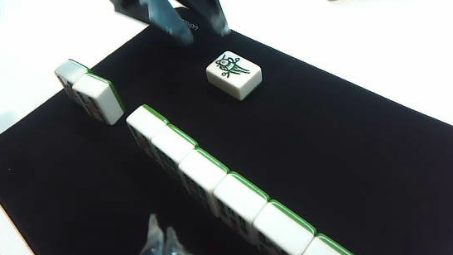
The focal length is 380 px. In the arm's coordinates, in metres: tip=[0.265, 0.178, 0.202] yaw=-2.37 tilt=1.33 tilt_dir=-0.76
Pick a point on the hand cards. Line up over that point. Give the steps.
Hand cards: pixel (215, 192)
Spot straight below the gripper: below the picture
Offset right in the picture ≈ -0.003 m
Offset up in the picture ≈ 0.084 m
Picture right, in the arm's axes = (cos(yaw), sin(yaw)) = (cos(-2.37), sin(-2.37)) = (-0.717, -0.697)
Picture up, in the arm's axes = (-sin(yaw), cos(yaw)) = (0.697, -0.717)
Move = offset right × picture right + offset up × picture up = -0.003 × (-0.717, -0.697) + 0.084 × (0.697, -0.717) = (0.061, -0.058) m
Goal = tip + move = (0.265, 0.178) + (0.061, -0.058) = (0.326, 0.120) m
Distance to move = √(0.061² + (-0.058)²) = 0.084 m
Lined up before moving (within 0.02 m)? 0.084 ≥ 0.02, so no
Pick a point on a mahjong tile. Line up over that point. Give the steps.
Mahjong tile: pixel (233, 74)
Spot straight below the gripper: below the picture
Offset right in the picture ≈ 0.013 m
Offset up in the picture ≈ 0.212 m
Picture right, in the arm's axes = (cos(yaw), sin(yaw)) = (cos(-2.37), sin(-2.37)) = (-0.717, -0.697)
Picture up, in the arm's axes = (-sin(yaw), cos(yaw)) = (0.697, -0.717)
Move = offset right × picture right + offset up × picture up = 0.013 × (-0.717, -0.697) + 0.212 × (0.697, -0.717) = (0.138, -0.161) m
Goal = tip + move = (0.265, 0.178) + (0.138, -0.161) = (0.403, 0.017) m
Distance to move = √(0.138² + (-0.161)²) = 0.212 m
Lined up before moving (within 0.02 m)? 0.212 ≥ 0.02, so no
